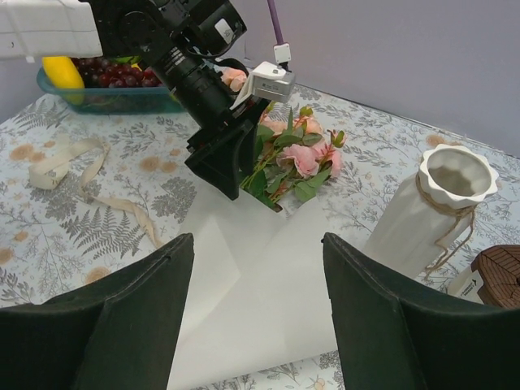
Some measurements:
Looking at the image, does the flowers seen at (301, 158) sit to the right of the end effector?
yes
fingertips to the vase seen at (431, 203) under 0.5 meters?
yes
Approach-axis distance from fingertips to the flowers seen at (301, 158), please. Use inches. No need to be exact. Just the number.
13
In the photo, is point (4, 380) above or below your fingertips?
below
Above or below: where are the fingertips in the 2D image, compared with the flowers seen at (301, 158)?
below
